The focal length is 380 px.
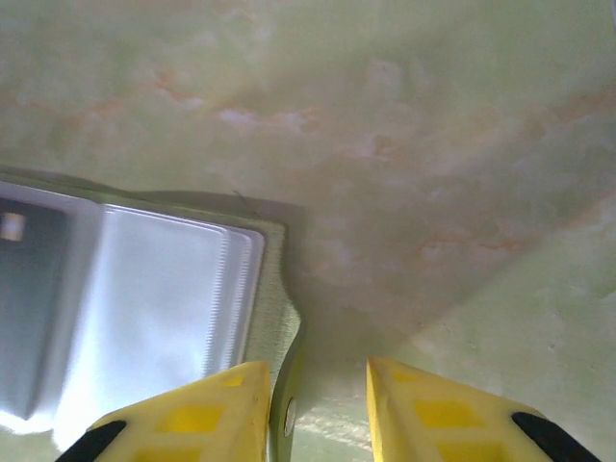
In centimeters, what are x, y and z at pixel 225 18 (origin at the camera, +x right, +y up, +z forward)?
(-3.5, 8.7, 15.2)

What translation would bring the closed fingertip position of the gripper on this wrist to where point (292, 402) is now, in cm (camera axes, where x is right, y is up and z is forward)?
(-0.8, -2.5, 4.1)

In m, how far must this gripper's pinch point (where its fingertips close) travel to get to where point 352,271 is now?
0.051

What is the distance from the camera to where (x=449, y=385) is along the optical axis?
75 millimetres

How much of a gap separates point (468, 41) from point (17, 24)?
0.201 meters

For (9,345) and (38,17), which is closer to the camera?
(9,345)

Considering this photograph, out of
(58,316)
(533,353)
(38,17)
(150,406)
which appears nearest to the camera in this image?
(150,406)

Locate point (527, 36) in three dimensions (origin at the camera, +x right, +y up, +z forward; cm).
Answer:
(7.5, 6.7, 12.8)

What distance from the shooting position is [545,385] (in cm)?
12.2

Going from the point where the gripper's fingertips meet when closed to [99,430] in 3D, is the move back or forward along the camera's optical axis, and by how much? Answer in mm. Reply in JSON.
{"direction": "back", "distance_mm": 31}

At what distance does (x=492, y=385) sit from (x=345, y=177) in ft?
0.288

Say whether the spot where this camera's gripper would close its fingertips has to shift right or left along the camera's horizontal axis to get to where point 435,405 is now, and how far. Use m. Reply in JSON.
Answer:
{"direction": "right", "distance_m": 0.022}

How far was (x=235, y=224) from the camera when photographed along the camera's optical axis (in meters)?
0.146

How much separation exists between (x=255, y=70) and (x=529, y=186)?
110 millimetres

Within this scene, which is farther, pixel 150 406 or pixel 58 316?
pixel 58 316

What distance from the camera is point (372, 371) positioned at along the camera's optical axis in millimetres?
84

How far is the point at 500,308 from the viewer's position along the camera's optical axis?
0.126 m

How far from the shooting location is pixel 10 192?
0.512ft

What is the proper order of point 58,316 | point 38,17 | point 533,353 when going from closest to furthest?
point 533,353, point 58,316, point 38,17

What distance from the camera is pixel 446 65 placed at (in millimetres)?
133

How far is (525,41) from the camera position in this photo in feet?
0.420

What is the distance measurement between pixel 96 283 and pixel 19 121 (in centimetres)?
9.2

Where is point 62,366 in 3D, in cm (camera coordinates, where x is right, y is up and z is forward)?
(-9.9, -5.4, 14.7)

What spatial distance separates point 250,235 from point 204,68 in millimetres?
72

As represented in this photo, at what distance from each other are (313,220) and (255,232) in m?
0.023

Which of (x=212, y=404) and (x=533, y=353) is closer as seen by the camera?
(x=212, y=404)

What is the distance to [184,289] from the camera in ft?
0.451
